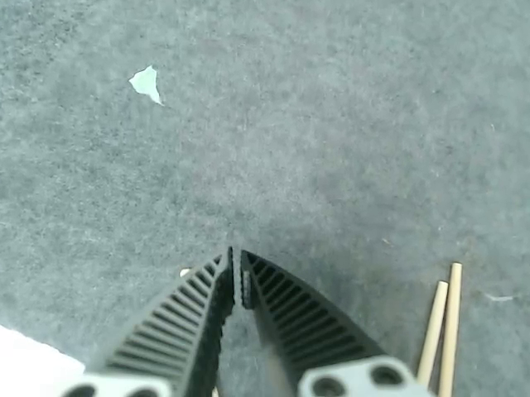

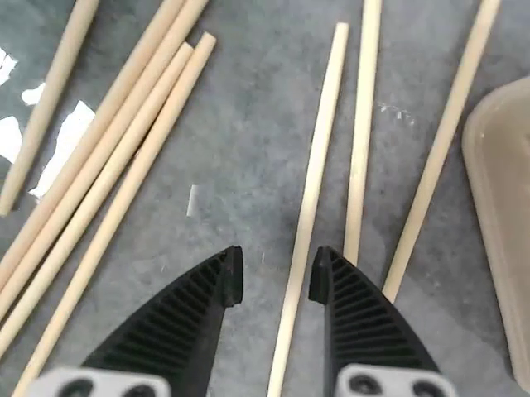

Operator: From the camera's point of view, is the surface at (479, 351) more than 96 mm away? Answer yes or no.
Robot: Yes
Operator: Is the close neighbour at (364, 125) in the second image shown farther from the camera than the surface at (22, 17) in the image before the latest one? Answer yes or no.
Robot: No
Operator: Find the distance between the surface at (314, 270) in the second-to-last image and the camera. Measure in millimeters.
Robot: 189 mm
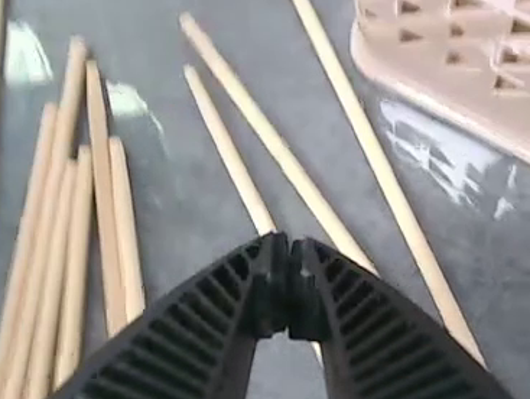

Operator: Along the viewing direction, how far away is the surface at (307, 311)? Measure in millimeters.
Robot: 120 mm
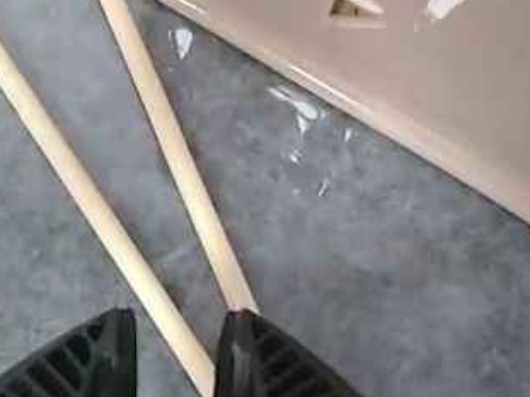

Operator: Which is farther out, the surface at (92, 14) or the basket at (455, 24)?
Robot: The surface at (92, 14)
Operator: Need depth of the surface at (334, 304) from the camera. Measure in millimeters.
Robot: 170 mm
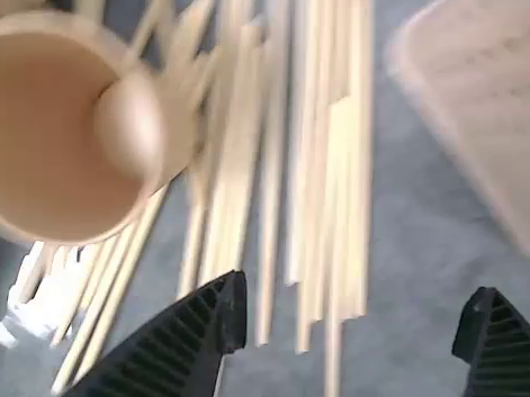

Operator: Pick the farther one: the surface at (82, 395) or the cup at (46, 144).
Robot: The cup at (46, 144)
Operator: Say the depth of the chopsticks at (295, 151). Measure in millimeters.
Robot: 260 mm
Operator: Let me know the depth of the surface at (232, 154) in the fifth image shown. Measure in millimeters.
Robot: 257 mm
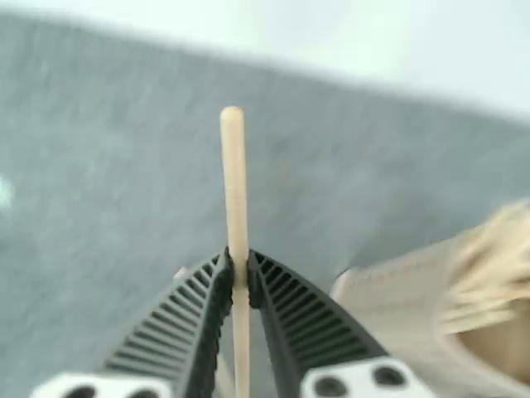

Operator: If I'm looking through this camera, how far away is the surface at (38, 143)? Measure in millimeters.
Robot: 324 mm
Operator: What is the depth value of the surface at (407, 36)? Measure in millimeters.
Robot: 374 mm
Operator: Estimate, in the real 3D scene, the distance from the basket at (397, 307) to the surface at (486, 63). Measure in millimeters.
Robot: 306 mm
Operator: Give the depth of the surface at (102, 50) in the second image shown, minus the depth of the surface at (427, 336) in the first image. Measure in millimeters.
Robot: -67 mm
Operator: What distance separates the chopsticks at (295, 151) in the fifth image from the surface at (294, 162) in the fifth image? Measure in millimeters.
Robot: 6 mm
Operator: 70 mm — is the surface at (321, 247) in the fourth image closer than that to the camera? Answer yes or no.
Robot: No
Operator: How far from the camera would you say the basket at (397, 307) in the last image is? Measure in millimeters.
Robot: 248 mm
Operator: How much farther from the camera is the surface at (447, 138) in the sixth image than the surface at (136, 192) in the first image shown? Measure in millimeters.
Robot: 260 mm
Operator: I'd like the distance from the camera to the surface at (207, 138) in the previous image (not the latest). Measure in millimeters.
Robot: 257 mm
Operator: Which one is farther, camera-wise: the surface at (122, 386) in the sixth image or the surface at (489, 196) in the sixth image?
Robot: The surface at (489, 196) in the sixth image
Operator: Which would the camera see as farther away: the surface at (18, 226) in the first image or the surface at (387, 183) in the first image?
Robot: The surface at (387, 183) in the first image
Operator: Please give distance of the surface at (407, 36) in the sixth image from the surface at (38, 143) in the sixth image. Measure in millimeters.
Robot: 359 mm
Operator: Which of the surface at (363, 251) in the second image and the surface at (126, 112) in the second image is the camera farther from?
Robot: The surface at (363, 251) in the second image
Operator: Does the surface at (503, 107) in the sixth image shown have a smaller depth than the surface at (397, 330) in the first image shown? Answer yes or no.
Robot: No
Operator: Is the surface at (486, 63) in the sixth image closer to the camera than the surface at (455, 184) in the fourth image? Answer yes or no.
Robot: No
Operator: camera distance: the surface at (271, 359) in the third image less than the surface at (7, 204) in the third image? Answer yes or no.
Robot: Yes
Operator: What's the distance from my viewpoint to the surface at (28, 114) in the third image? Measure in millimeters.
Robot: 241 mm
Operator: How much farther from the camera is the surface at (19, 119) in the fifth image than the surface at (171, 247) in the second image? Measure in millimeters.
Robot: 56 mm
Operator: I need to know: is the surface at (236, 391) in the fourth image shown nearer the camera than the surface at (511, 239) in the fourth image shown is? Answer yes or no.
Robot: Yes
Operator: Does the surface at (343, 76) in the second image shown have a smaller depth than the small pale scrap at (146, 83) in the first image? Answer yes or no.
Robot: Yes
